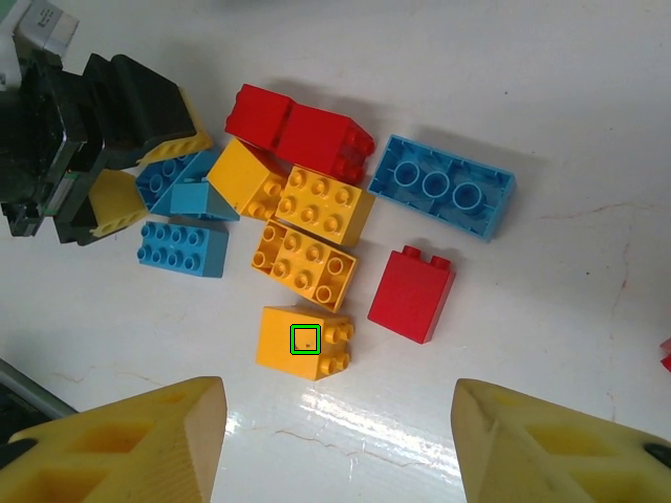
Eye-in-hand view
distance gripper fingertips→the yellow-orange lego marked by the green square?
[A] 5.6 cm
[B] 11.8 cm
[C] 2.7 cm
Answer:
[B]
